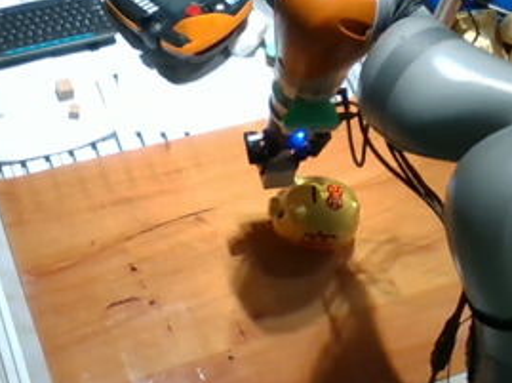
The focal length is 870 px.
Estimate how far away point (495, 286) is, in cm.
82.8
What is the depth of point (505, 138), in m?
0.82
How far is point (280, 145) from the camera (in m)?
1.33
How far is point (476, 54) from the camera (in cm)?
90.5
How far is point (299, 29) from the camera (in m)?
1.05
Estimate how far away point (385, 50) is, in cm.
94.1
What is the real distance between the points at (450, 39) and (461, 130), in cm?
10.1
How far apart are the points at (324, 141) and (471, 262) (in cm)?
57.7
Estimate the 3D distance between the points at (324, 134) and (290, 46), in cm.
27.9
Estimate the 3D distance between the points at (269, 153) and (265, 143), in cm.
2.1
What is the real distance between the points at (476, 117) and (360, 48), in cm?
23.3
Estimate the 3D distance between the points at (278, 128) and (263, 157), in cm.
9.3
